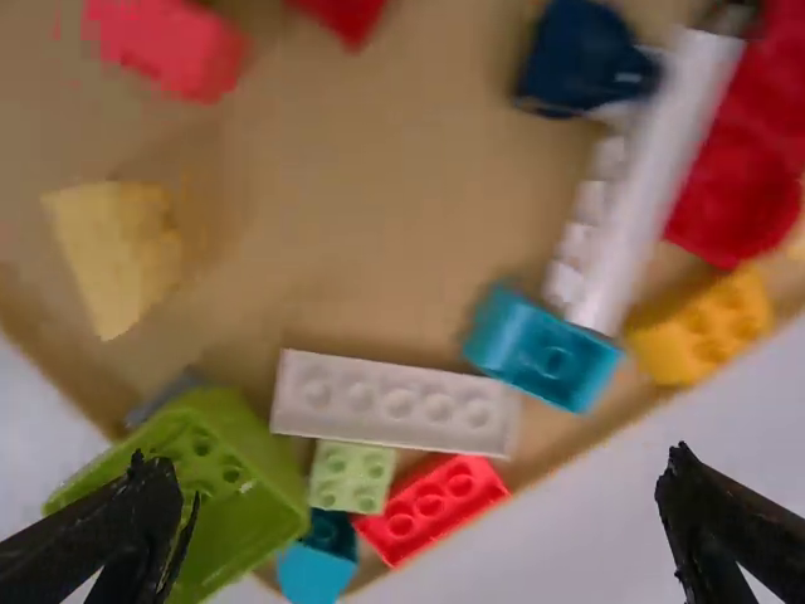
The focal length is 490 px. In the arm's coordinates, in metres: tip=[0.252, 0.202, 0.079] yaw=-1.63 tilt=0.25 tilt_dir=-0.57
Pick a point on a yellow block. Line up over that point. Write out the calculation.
Yellow block: pixel (117, 252)
Going straight down, the gripper lands at: (381, 328)
Offset right in the image ≈ -0.081 m
Offset up in the image ≈ 0.038 m
Image right, in the arm's axes = (cos(yaw), sin(yaw)) = (cos(-1.63), sin(-1.63)) = (-0.059, -0.998)
Image up, in the arm's axes = (-sin(yaw), cos(yaw)) = (0.998, -0.059)
Move = offset right * image right + offset up * image up = -0.081 * (-0.059, -0.998) + 0.038 * (0.998, -0.059) = (0.043, 0.079) m
Goal = tip + move = (0.252, 0.202) + (0.043, 0.079) = (0.295, 0.281) m
Distance to move = sqrt(0.043^2 + 0.079^2) = 0.090 m
Lined up to begin with (within 0.02 m)? 0.090 >= 0.02, so no
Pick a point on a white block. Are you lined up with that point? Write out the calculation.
White block: pixel (393, 403)
Going straight down, the gripper lands at: (381, 328)
Offset right in the image ≈ 0.004 m
Offset up in the image ≈ -0.028 m
Image right, in the arm's axes = (cos(yaw), sin(yaw)) = (cos(-1.63), sin(-1.63)) = (-0.059, -0.998)
Image up, in the arm's axes = (-sin(yaw), cos(yaw)) = (0.998, -0.059)
Move = offset right * image right + offset up * image up = 0.004 * (-0.059, -0.998) + (-0.028) * (0.998, -0.059) = (-0.028, -0.002) m
Goal = tip + move = (0.252, 0.202) + (-0.028, -0.002) = (0.224, 0.200) m
Distance to move = sqrt((-0.028)^2 + (-0.002)^2) = 0.028 m
Lined up (within 0.02 m)? 0.028 >= 0.02, so no
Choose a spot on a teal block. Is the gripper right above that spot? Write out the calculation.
Teal block: pixel (541, 346)
Going straight down, the gripper lands at: (381, 328)
Offset right in the image ≈ 0.061 m
Offset up in the image ≈ -0.005 m
Image right, in the arm's axes = (cos(yaw), sin(yaw)) = (cos(-1.63), sin(-1.63)) = (-0.059, -0.998)
Image up, in the arm's axes = (-sin(yaw), cos(yaw)) = (0.998, -0.059)
Move = offset right * image right + offset up * image up = 0.061 * (-0.059, -0.998) + (-0.005) * (0.998, -0.059) = (-0.009, -0.061) m
Goal = tip + move = (0.252, 0.202) + (-0.009, -0.061) = (0.243, 0.141) m
Distance to move = sqrt((-0.009)^2 + (-0.061)^2) = 0.062 m
Lined up (within 0.02 m)? 0.062 >= 0.02, so no
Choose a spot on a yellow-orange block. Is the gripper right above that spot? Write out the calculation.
Yellow-orange block: pixel (705, 330)
Going straight down, the gripper lands at: (381, 328)
Offset right in the image ≈ 0.129 m
Offset up in the image ≈ -0.001 m
Image right, in the arm's axes = (cos(yaw), sin(yaw)) = (cos(-1.63), sin(-1.63)) = (-0.059, -0.998)
Image up, in the arm's axes = (-sin(yaw), cos(yaw)) = (0.998, -0.059)
Move = offset right * image right + offset up * image up = 0.129 * (-0.059, -0.998) + (-0.001) * (0.998, -0.059) = (-0.009, -0.129) m
Goal = tip + move = (0.252, 0.202) + (-0.009, -0.129) = (0.243, 0.073) m
Distance to move = sqrt((-0.009)^2 + (-0.129)^2) = 0.129 m
Lined up (within 0.02 m)? 0.129 >= 0.02, so no
